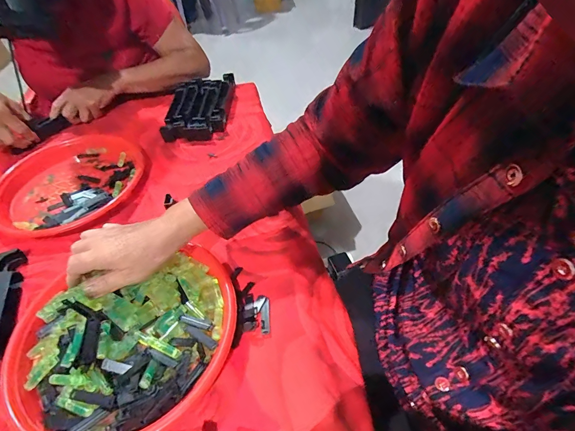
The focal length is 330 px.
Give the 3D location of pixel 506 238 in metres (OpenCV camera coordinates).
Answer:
(0.140, 0.016, 0.223)

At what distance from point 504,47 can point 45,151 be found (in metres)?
0.713

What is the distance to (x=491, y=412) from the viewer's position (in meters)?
0.271

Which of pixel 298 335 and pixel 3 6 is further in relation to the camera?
pixel 3 6

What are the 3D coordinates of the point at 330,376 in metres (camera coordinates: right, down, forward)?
(0.044, 0.169, 0.346)

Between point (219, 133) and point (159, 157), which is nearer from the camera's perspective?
point (159, 157)

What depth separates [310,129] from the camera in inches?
15.14

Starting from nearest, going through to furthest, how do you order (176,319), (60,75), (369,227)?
1. (176,319)
2. (60,75)
3. (369,227)

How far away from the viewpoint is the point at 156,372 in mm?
331

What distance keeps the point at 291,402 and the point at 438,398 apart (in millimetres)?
136

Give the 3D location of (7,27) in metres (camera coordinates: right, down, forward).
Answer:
(-0.465, -0.311, 0.535)

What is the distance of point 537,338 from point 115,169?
0.631 meters

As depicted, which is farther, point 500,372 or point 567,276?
point 500,372

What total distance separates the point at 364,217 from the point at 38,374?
0.950m

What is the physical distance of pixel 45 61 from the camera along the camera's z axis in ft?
2.098

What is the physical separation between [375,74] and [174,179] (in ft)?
1.298

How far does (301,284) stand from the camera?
0.423m

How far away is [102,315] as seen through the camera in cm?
36.9

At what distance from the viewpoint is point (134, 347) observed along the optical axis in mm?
354

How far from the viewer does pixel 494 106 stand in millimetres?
201

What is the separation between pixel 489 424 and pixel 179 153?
0.581 meters

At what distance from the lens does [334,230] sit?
1.125 meters

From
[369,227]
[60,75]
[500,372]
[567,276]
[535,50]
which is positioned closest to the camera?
[535,50]
